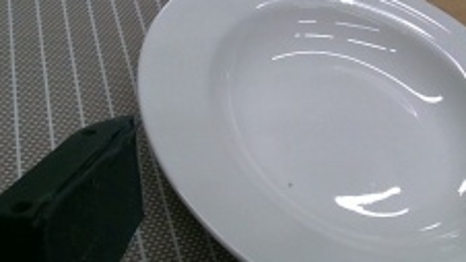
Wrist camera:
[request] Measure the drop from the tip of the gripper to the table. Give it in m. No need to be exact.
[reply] 0.09 m
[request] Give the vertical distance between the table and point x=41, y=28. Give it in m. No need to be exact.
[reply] 0.00 m
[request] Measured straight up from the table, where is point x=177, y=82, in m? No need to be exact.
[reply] 0.03 m
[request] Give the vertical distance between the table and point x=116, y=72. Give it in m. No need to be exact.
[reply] 0.00 m
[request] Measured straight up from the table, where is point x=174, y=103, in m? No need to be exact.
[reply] 0.04 m
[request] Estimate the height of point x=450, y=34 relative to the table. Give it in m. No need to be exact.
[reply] 0.04 m
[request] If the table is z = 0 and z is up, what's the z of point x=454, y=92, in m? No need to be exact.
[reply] 0.02 m
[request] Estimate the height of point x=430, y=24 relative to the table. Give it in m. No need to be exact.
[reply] 0.04 m
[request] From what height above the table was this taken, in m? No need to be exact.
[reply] 0.17 m
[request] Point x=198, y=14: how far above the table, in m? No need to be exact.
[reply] 0.04 m
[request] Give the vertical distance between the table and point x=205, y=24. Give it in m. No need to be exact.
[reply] 0.03 m
